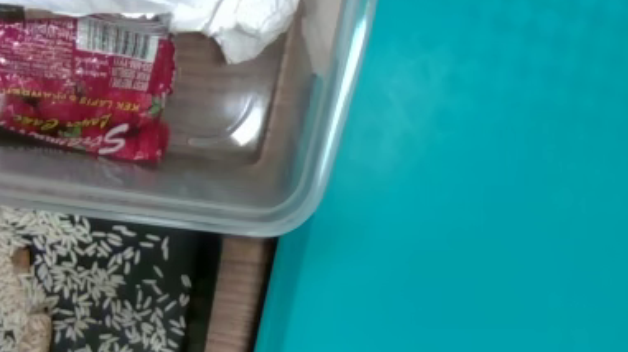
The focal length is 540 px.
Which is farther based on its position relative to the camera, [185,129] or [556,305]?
[556,305]

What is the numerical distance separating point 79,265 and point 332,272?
12.4cm

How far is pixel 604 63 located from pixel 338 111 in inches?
7.79

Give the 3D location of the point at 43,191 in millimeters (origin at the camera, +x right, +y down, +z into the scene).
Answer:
(-82, 5, 167)

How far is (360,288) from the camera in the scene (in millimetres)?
284

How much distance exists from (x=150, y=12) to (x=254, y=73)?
53 mm

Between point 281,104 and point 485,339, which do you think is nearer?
point 281,104

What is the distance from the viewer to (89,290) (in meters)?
0.260

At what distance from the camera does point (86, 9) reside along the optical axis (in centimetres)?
23.1

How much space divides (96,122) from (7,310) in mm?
102

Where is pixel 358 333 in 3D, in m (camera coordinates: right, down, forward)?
(0.024, 0.086, 0.286)

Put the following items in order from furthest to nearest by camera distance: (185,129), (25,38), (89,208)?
(185,129)
(25,38)
(89,208)

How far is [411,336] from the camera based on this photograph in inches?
11.50

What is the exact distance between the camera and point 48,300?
0.841 ft

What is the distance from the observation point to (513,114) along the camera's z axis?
288 mm

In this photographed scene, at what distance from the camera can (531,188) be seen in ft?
0.967

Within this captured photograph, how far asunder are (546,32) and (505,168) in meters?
0.075

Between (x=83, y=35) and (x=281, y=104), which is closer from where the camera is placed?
(x=83, y=35)

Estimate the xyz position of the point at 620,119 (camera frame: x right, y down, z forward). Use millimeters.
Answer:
(175, -32, 300)

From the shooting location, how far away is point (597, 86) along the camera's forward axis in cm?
29.5

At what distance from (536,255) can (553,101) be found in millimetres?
87

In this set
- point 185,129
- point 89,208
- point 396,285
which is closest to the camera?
point 89,208

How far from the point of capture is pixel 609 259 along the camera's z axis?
308 millimetres
